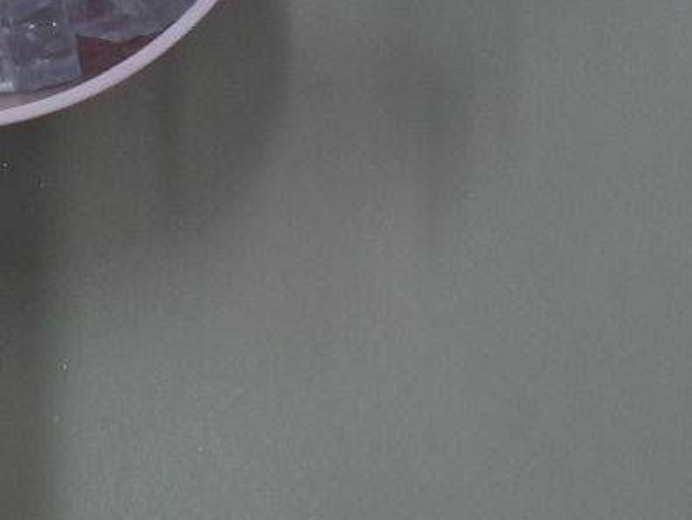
- viewer distance to the surface at <259, 455>: 31.6 cm
- the surface at <648, 327> depth from viewpoint: 33.6 cm
- the surface at <125, 399> camera distance: 30.6 cm
- measured depth of the surface at <93, 197>: 29.9 cm
